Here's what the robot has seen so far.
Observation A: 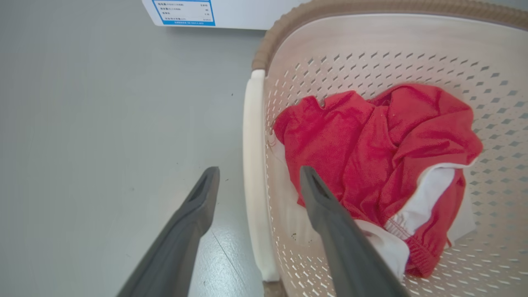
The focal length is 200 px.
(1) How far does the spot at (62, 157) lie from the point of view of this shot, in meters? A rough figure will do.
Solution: 0.26 m, roughly.
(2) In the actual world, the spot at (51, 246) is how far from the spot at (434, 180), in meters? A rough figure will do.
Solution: It's about 0.42 m.
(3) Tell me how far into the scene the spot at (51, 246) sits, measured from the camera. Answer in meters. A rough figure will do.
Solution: It's about 0.24 m away.
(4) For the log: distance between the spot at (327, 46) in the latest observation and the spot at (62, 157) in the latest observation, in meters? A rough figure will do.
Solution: About 0.35 m apart.
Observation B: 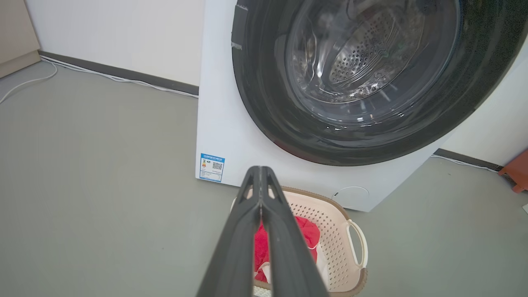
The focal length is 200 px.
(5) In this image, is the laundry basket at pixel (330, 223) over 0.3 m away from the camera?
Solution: Yes.
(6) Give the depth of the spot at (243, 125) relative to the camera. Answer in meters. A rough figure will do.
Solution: 0.50 m.
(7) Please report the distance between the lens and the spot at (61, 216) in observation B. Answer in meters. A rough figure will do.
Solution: It's roughly 0.47 m from the lens.
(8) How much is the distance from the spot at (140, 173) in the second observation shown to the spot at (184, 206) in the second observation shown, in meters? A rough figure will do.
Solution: Close to 0.18 m.
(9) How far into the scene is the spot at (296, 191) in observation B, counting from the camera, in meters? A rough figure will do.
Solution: Looks like 0.53 m.
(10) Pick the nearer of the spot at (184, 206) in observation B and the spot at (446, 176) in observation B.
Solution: That would be the spot at (184, 206) in observation B.
